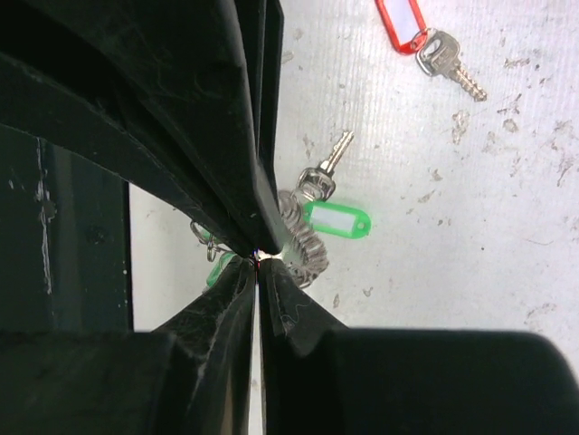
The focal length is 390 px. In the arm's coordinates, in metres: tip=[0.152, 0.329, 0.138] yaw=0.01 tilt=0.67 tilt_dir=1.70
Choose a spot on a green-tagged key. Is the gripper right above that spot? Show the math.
Green-tagged key: pixel (342, 221)
Spot straight below the gripper: (276, 204)
Error right in the picture: about 0.046 m
Error up in the picture: about -0.011 m
Picture right, in the arm's axes = (cos(yaw), sin(yaw)) = (cos(0.01), sin(0.01)) = (1.000, 0.010)
Picture up, in the arm's axes = (-sin(yaw), cos(yaw)) = (-0.010, 1.000)
Move = error right * picture right + error up * picture up = 0.046 * (1.000, 0.010) + (-0.011) * (-0.010, 1.000) = (0.046, -0.011) m
New position = tip + move = (0.152, 0.329) + (0.046, -0.011) = (0.198, 0.318) m
Distance to move = sqrt(0.046^2 + (-0.011)^2) = 0.047 m
Lined up (within 0.02 m)? 0.047 >= 0.02, so no
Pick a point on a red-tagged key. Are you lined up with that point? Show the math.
Red-tagged key: pixel (406, 40)
Spot straight below the gripper: (276, 204)
Error right in the picture: about 0.082 m
Error up in the picture: about 0.106 m
Picture right, in the arm's axes = (cos(yaw), sin(yaw)) = (cos(0.01), sin(0.01)) = (1.000, 0.010)
Picture up, in the arm's axes = (-sin(yaw), cos(yaw)) = (-0.010, 1.000)
Move = error right * picture right + error up * picture up = 0.082 * (1.000, 0.010) + 0.106 * (-0.010, 1.000) = (0.081, 0.107) m
New position = tip + move = (0.152, 0.329) + (0.081, 0.107) = (0.233, 0.436) m
Distance to move = sqrt(0.081^2 + 0.107^2) = 0.134 m
Lined up (within 0.02 m)? 0.134 >= 0.02, so no
